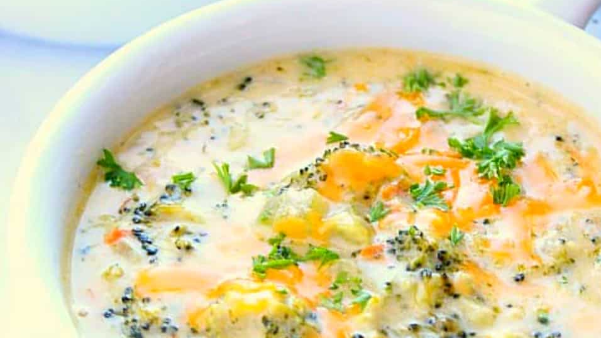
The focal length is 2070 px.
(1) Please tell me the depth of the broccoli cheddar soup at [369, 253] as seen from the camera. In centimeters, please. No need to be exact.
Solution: I'd estimate 37 centimeters.
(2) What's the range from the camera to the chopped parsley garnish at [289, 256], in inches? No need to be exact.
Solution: The depth is 14 inches.
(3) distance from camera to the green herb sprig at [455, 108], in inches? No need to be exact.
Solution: About 16 inches from the camera.
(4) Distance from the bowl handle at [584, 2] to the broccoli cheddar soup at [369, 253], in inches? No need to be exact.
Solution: Just about 3 inches.
